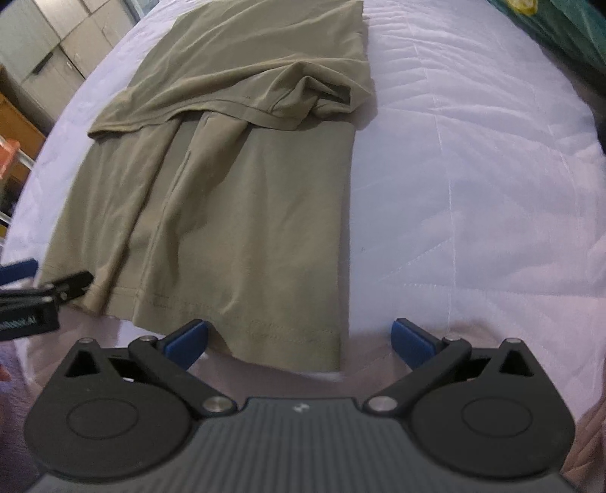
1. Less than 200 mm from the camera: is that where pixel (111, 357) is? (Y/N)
Y
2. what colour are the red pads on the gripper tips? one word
Blue
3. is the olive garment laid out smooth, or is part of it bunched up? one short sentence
It's laid out but partly bunched up, with creases across it.
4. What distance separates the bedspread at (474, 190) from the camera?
164 mm
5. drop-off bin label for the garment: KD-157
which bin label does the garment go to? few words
Bin KD-157
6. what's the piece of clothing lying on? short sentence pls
It's lying on a pale quilted bed cover.
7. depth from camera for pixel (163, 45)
227 mm
